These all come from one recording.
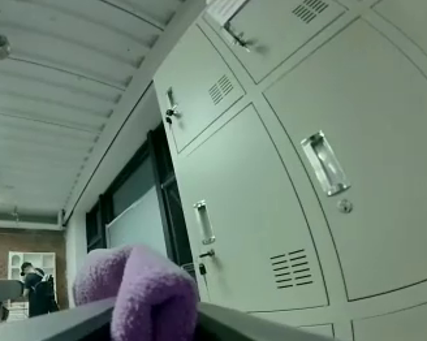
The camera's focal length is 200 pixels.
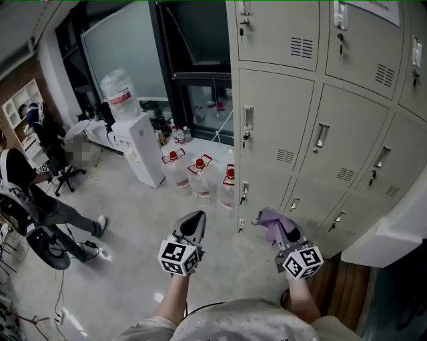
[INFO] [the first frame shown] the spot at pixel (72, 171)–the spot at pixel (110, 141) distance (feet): 4
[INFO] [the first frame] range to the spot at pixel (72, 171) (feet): 9
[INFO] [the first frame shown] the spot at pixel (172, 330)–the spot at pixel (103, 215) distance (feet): 11
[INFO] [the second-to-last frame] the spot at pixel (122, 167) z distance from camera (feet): 8
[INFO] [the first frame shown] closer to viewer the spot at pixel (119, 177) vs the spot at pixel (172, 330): spot at pixel (172, 330)
